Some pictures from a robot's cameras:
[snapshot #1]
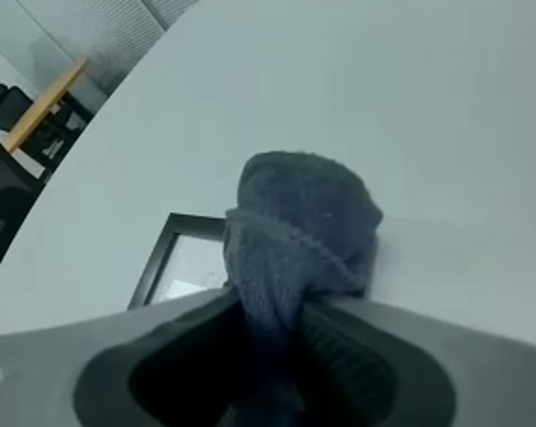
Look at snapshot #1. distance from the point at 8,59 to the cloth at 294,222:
378 cm
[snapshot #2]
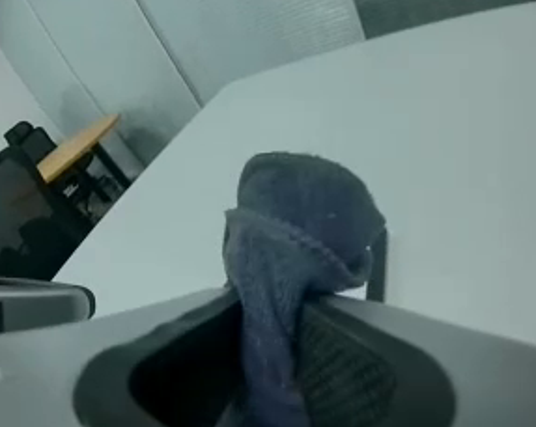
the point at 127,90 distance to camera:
187 cm
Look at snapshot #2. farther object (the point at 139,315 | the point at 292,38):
The point at 292,38
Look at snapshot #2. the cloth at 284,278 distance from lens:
10 cm
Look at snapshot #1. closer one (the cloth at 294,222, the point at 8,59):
The cloth at 294,222
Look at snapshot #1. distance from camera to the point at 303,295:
10 cm
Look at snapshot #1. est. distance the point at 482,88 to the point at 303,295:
18 cm
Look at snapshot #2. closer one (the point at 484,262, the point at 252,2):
The point at 484,262
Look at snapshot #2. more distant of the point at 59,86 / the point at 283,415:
The point at 59,86
